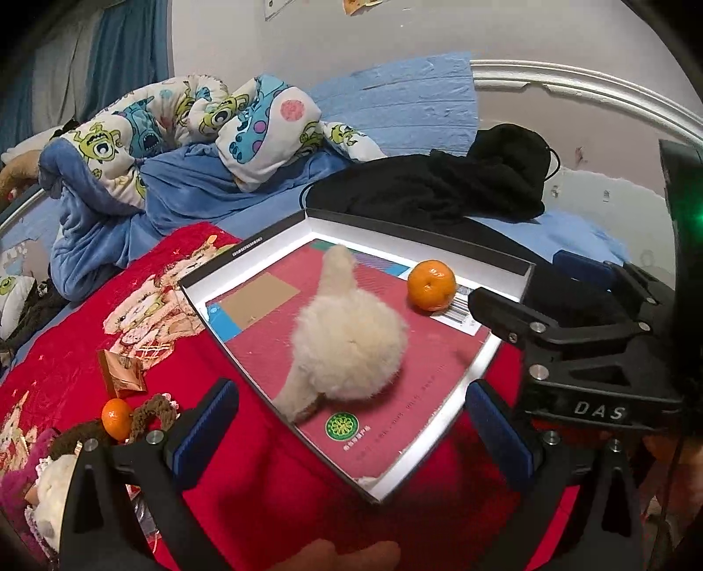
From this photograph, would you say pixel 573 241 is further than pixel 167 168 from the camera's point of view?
No

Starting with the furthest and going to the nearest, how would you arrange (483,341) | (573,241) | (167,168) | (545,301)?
(167,168) > (573,241) > (545,301) > (483,341)

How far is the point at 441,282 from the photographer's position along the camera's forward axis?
196 millimetres

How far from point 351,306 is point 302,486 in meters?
0.106

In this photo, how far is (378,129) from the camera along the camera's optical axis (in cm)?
77.7

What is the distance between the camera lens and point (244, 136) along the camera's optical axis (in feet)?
2.140

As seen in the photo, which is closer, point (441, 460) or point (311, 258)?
point (441, 460)

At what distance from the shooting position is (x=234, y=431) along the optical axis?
0.157 m

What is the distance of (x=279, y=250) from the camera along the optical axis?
0.348 metres

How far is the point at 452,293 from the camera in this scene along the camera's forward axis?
0.200 m

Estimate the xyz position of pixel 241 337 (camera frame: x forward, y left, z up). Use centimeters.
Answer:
(22.9, 10.0, -3.5)

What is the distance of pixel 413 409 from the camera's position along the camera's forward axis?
0.150 m

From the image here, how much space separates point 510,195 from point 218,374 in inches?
17.94

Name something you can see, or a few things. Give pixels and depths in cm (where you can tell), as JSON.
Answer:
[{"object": "small orange", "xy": [117, 417]}, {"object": "plush toy", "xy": [347, 336], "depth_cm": 12.3}, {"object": "shallow box tray", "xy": [246, 246], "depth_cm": 33.2}, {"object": "gold wrapper", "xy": [121, 374]}, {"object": "red blanket", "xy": [66, 352]}]

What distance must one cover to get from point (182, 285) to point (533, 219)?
53.3cm

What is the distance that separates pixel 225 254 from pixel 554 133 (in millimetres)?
752

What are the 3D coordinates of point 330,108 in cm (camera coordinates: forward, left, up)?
(84.8, 8.2, 74.0)

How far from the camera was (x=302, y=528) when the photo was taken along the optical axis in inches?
4.05
